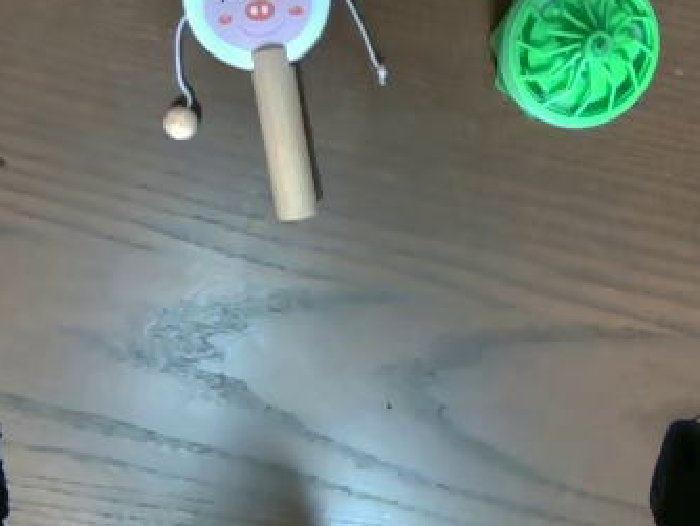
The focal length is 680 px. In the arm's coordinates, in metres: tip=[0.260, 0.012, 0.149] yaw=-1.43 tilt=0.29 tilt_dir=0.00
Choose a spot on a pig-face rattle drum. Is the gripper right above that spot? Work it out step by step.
Pig-face rattle drum: at (256, 30)
Where the gripper would land: (299, 236)
Offset right in the picture ≈ -0.015 m
Offset up in the picture ≈ 0.073 m
Picture right, in the arm's axes = (cos(yaw), sin(yaw)) = (cos(-1.43), sin(-1.43)) = (0.140, -0.990)
Picture up, in the arm's axes = (-sin(yaw), cos(yaw)) = (0.990, 0.140)
Move = offset right × picture right + offset up × picture up = -0.015 × (0.140, -0.990) + 0.073 × (0.990, 0.140) = (0.070, 0.025) m
Goal = tip + move = (0.260, 0.012) + (0.070, 0.025) = (0.330, 0.037) m
Length of the move = √(0.070² + 0.025²) = 0.074 m
Lined up (within 0.02 m)? 0.074 ≥ 0.02, so no
